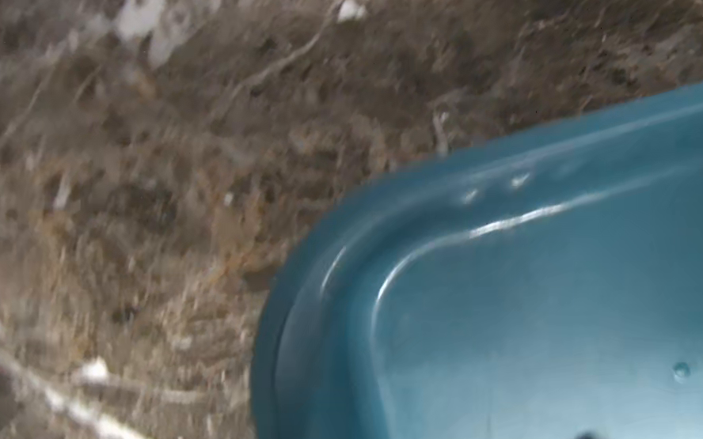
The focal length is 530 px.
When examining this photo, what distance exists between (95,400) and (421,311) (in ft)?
0.376

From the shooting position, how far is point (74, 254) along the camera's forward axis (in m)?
0.204

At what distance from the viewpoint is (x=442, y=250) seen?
17.8cm

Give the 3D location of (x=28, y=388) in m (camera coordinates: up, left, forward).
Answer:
(-0.055, 0.105, 0.207)

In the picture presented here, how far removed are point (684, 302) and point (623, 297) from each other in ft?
0.073

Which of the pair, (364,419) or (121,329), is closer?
(364,419)

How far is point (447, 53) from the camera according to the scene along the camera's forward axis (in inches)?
7.17

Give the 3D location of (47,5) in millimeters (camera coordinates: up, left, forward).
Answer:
(61, 90, 205)

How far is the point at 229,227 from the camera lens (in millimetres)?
195

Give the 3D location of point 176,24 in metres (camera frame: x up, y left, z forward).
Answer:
(0.057, 0.052, 0.198)

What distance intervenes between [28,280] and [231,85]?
9.1 centimetres

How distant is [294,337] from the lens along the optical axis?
0.123 meters

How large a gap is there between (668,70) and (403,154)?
94 mm

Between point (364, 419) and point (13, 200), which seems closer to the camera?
point (364, 419)

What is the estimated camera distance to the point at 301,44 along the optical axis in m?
0.191

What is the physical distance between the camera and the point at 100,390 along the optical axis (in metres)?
0.203

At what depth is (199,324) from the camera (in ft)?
0.646

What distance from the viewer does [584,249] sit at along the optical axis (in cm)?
16.9

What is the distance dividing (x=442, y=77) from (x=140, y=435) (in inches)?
6.07

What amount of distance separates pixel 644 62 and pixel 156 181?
0.548 ft

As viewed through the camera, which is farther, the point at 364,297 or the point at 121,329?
the point at 121,329
